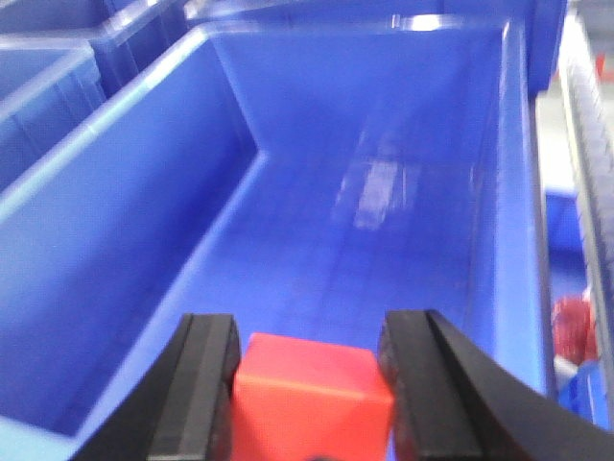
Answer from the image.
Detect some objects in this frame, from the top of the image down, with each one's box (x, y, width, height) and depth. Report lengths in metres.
1. blue plastic bin: [0, 0, 187, 96]; 0.622 m
2. blue plastic bin: [0, 16, 552, 428]; 0.588 m
3. blue plastic bin: [0, 40, 106, 153]; 0.521 m
4. red object: [232, 333, 161, 128]; 0.096 m

